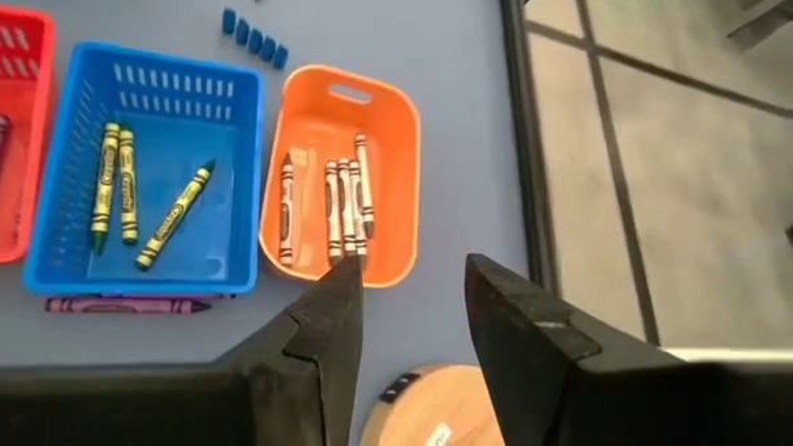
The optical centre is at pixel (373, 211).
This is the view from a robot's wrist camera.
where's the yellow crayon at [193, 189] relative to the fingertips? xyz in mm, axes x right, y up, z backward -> (-136, 33, -189)
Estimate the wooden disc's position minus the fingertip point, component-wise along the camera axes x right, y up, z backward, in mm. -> (30, -115, -178)
